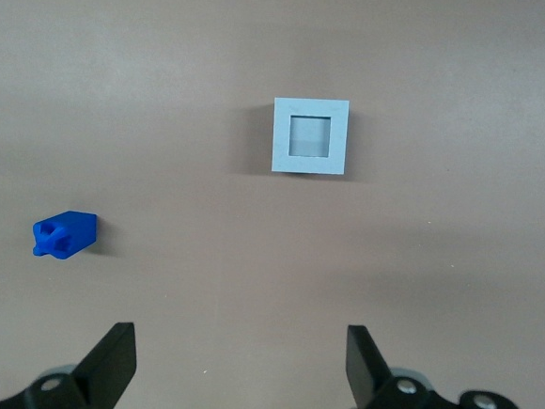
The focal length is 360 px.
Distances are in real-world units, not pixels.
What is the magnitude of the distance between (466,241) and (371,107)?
0.815ft

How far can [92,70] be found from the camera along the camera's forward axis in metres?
0.512

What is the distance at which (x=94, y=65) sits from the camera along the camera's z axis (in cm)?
51.0

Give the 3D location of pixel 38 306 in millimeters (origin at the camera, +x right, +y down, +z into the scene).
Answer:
(-381, 166, 585)

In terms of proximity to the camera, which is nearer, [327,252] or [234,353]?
[327,252]

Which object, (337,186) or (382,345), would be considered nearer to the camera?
(337,186)

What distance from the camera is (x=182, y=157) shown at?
0.533 meters

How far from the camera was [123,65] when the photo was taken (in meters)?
0.509

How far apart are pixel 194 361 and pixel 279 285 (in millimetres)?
195

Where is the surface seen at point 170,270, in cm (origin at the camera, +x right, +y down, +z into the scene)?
(-16.0, 10.3, 56.8)

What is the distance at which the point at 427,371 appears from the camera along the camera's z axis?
1.937 feet

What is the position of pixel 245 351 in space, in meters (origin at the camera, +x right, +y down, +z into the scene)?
(-0.044, 0.239, 0.592)

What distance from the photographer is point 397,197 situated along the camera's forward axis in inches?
21.14

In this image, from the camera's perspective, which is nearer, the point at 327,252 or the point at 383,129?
the point at 383,129

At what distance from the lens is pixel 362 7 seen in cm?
48.7

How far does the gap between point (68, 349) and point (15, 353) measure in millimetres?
92

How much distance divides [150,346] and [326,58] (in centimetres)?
52.5

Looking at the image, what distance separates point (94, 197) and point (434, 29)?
0.548 metres

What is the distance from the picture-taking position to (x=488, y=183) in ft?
1.738

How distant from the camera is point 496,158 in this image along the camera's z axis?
0.522 metres

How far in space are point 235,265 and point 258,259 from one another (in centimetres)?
3.8
